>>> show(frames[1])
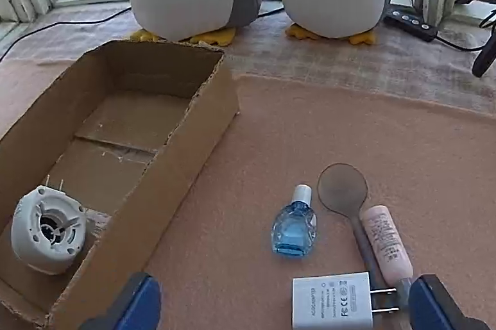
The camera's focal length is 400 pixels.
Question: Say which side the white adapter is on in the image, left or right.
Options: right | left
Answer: right

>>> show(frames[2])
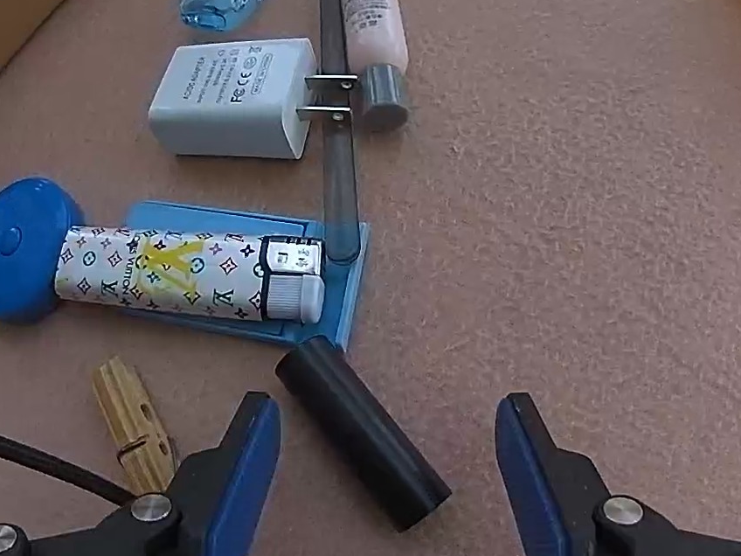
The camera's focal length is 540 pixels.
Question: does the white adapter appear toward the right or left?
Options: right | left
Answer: left

